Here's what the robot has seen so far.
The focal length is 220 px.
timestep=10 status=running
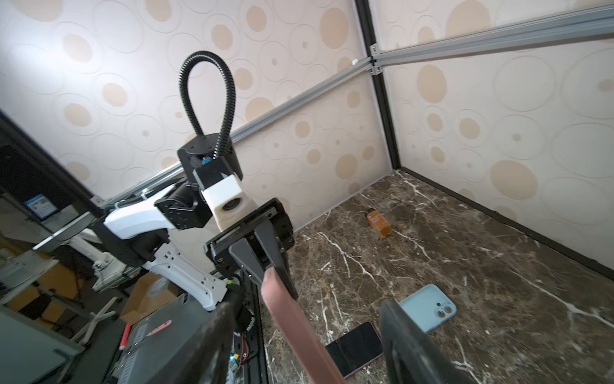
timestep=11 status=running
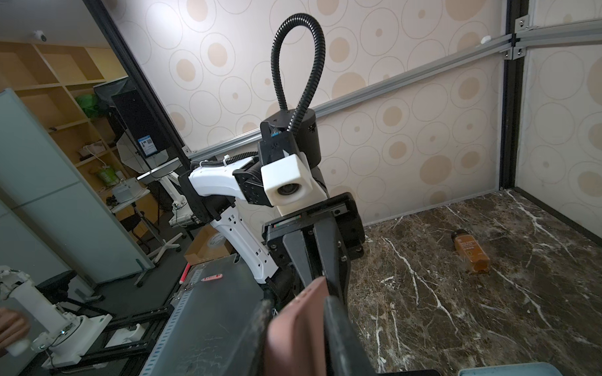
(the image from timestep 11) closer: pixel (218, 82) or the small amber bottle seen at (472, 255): the small amber bottle seen at (472, 255)
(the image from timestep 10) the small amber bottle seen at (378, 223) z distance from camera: 68.3 cm
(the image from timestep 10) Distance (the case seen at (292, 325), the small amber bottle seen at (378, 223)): 62.7 cm
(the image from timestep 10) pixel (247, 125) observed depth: 72.2 cm
